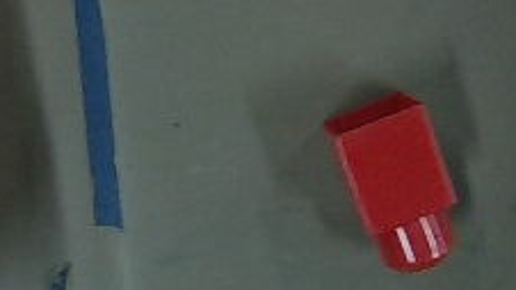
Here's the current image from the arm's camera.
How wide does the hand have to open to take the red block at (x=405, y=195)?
around 1.2 inches
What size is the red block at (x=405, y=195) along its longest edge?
around 2.3 inches
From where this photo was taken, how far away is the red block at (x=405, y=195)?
around 13.8 inches
